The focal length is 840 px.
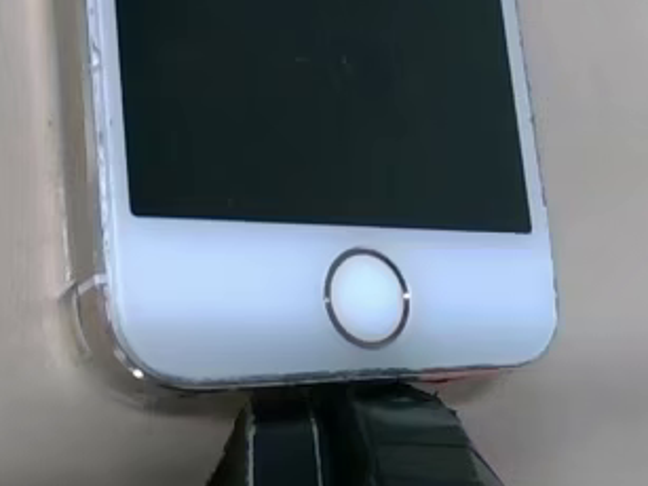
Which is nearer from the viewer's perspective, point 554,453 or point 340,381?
point 340,381

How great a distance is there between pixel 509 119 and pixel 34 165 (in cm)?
6.0

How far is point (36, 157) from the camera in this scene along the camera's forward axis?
0.288 feet

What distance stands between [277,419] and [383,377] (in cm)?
1.5

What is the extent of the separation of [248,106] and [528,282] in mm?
44

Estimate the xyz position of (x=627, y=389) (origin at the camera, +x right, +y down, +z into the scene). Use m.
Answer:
(0.045, 0.022, 0.128)

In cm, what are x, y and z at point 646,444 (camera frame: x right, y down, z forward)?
(4.9, 3.1, 12.9)

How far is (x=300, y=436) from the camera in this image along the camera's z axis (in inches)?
3.04

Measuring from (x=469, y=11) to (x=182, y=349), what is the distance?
59mm

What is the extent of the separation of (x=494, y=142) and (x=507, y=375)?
0.03 meters

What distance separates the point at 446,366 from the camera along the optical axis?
0.10 meters

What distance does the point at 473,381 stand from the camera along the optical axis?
11.4cm

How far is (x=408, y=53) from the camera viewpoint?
0.335ft

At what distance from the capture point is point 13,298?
8.4 cm

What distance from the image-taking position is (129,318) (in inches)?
3.17

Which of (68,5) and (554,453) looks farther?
(554,453)

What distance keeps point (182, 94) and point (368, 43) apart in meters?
0.02

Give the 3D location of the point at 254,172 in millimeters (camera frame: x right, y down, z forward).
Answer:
(-7, -7, 86)

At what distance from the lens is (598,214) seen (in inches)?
5.16

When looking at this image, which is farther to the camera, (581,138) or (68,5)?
(581,138)

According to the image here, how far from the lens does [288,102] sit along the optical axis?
90 mm
